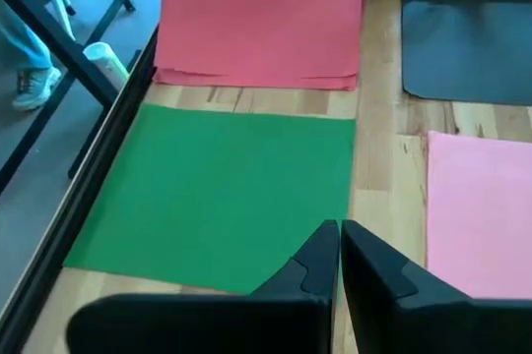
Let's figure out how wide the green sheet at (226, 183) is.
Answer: It's about 30.5 centimetres across.
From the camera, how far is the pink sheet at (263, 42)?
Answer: I'd say 51.1 centimetres.
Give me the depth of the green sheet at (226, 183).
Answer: Maybe 39.1 centimetres.
